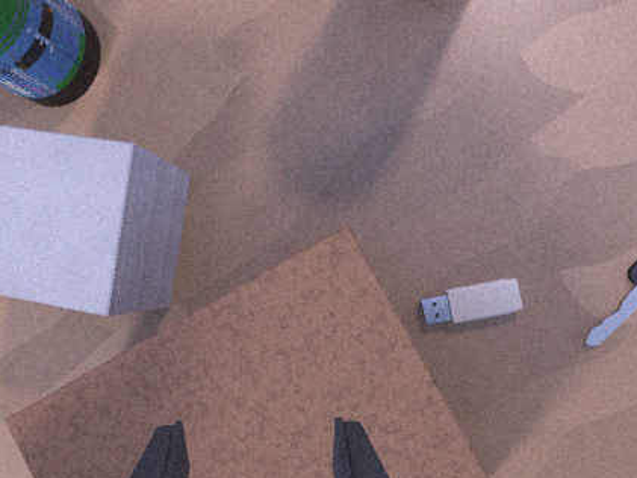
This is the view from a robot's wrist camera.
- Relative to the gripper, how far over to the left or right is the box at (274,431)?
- right by 3 mm
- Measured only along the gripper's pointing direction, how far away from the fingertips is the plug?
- about 122 mm
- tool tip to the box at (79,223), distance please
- about 143 mm
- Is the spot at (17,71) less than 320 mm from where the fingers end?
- yes
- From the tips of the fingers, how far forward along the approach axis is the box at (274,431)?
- about 53 mm
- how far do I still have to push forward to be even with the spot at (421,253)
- about 145 mm
